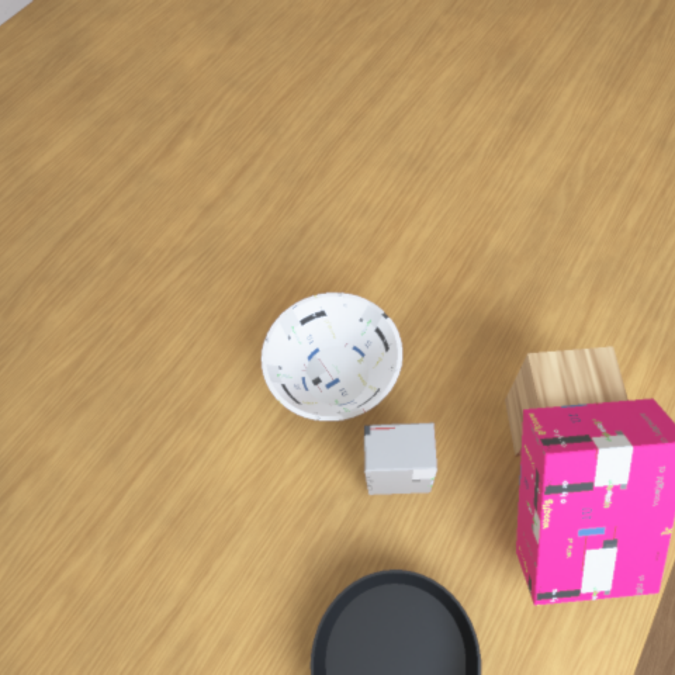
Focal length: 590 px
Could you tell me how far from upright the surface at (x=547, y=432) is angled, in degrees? 53 degrees.
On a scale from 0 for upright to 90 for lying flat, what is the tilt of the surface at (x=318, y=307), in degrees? 29 degrees.
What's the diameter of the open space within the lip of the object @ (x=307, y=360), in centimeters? 7.9 centimetres.
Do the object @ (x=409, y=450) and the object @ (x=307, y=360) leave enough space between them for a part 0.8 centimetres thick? Yes.
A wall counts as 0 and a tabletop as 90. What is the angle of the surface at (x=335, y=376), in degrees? 90 degrees.
